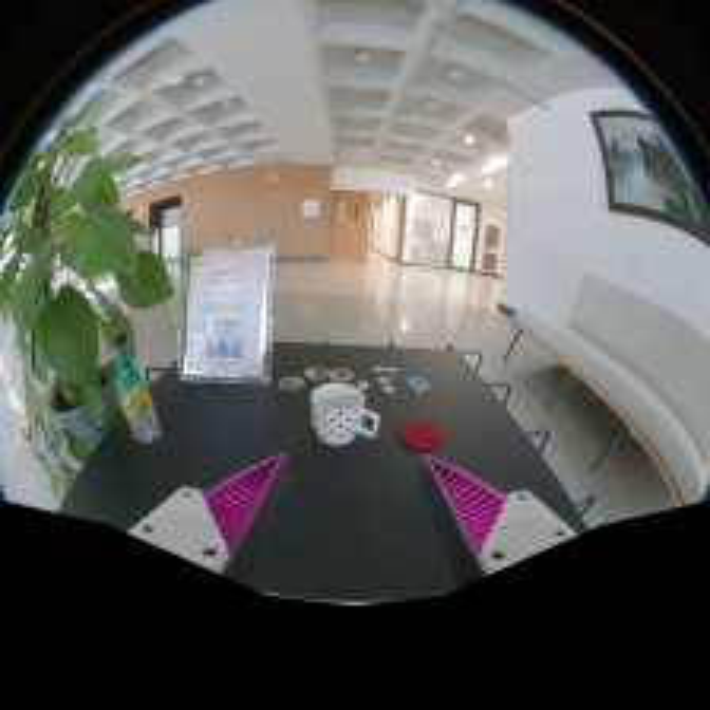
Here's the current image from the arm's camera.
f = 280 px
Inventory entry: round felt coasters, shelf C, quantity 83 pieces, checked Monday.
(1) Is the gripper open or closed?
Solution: The gripper is open.
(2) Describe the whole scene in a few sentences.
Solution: A dark table stands in a bright, spacious lobby, with a spotted white mug, a round red coaster, a sign in a clear stand, a bottle and some small sticker-like pieces on or around it. A leafy plant is on the left, and a pale bench runs along the wall on the right beneath a framed picture. Two magenta gripper fingers reach in from the bottom of the view.
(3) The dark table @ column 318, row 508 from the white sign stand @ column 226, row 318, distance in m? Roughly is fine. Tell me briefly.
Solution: Roughly 0.5m.
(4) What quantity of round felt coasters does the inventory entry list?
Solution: 83 pieces
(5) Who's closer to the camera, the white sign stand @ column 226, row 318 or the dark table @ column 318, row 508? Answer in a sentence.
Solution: The dark table is closer to the camera.
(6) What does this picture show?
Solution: It shows a gripper with two magenta fingers facing a spotted mug and other small items on a dark table in a large indoor hall.
